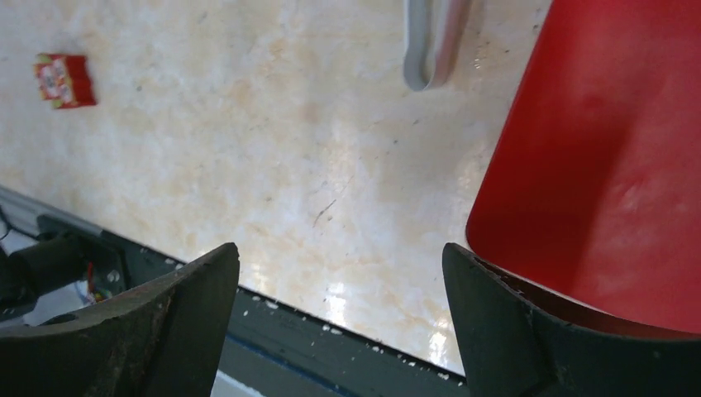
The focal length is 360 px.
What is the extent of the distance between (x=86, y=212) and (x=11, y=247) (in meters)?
0.28

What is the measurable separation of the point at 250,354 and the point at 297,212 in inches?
6.96

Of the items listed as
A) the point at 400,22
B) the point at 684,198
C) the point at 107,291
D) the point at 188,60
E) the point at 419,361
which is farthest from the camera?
the point at 107,291

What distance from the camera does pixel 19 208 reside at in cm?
53.8

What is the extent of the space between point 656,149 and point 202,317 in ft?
0.48

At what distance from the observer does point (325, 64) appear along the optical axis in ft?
0.75

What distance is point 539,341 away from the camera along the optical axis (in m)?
0.07

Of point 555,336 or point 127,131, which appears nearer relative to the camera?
point 555,336

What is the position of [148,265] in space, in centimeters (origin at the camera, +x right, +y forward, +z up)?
(-23.2, 40.6, -7.4)

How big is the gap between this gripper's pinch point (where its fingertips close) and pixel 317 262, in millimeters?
140

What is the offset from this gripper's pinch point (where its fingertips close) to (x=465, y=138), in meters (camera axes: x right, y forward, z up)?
(0.069, 0.053, 0.056)

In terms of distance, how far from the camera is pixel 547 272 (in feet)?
0.44

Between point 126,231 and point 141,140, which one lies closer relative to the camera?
point 141,140

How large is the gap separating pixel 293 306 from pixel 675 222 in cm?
26.8

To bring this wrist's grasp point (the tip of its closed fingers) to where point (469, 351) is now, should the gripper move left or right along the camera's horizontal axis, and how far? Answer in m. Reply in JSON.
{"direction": "right", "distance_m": 0.043}

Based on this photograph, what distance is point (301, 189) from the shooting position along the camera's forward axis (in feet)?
0.89

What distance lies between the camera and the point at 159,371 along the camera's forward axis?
0.276 feet

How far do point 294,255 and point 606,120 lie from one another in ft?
0.76

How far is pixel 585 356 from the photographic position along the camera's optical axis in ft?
0.20

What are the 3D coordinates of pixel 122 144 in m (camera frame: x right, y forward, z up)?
(-0.235, 0.365, 0.058)

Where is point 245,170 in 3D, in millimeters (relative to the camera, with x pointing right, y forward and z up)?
(-86, 292, 25)

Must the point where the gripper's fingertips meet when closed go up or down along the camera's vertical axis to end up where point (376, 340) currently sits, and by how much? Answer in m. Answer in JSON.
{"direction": "down", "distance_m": 0.088}

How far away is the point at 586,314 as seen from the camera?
7.8 centimetres

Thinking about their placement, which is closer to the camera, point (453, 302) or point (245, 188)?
point (453, 302)

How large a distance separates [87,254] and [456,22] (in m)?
0.50

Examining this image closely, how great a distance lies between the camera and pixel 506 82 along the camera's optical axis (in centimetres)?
18.3

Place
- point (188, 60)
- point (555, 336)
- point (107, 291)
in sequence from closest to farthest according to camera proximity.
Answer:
point (555, 336) < point (188, 60) < point (107, 291)
